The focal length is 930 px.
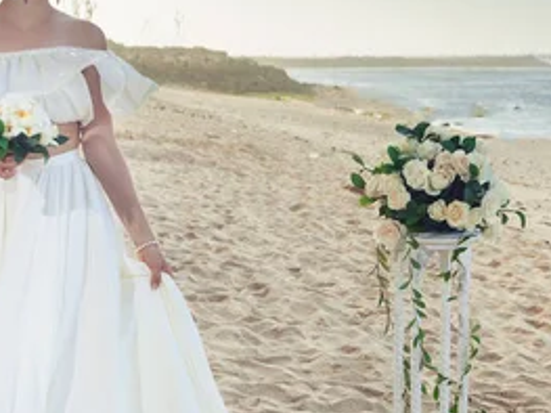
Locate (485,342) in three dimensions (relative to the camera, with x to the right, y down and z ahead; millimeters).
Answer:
(1430, 929, 6224)

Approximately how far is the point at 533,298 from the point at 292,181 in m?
6.11

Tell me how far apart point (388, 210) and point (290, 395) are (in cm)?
227

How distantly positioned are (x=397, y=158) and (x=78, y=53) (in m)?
1.14

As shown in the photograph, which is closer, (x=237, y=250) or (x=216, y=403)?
(x=216, y=403)

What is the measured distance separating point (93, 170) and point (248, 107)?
87.1 ft

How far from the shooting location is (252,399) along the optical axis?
5.15 meters

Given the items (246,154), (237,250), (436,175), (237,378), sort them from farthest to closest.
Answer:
(246,154)
(237,250)
(237,378)
(436,175)

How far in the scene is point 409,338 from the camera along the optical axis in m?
6.11

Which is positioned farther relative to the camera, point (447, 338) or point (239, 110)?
point (239, 110)

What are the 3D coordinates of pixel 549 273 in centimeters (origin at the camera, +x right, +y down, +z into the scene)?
(248, 61, 823)

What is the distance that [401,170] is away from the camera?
3.23 meters

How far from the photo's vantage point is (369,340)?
20.5ft

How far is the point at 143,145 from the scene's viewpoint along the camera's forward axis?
15.3 metres

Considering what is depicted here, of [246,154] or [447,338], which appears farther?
[246,154]

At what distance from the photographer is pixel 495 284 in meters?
7.81

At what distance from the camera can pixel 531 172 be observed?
18054 millimetres

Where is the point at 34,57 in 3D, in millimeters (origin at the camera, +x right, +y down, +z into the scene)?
(-796, -492, 3159)

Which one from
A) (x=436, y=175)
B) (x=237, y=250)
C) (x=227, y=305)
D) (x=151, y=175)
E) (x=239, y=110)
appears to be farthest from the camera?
(x=239, y=110)

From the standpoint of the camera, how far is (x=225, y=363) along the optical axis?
5.71m

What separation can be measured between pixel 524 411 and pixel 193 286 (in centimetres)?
316

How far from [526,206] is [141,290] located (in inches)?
403

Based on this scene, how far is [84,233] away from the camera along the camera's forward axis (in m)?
3.15
